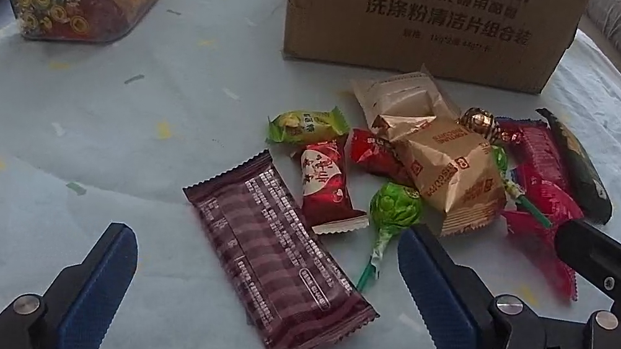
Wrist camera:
Which of the brown bar packet at pixel (449, 161) or the long dark maroon snack bar at pixel (300, 300) survives longer if the picture is cropped upward from its bottom? Answer: The brown bar packet.
Turned upside down by a half turn, would the image show the brown bar packet at pixel (449, 161) in its right half? Answer: No.
In the image, which direction should the brown bar packet at pixel (449, 161) be nudged to increase its distance from the long dark maroon snack bar at pixel (300, 300), left or right? Answer: Right.
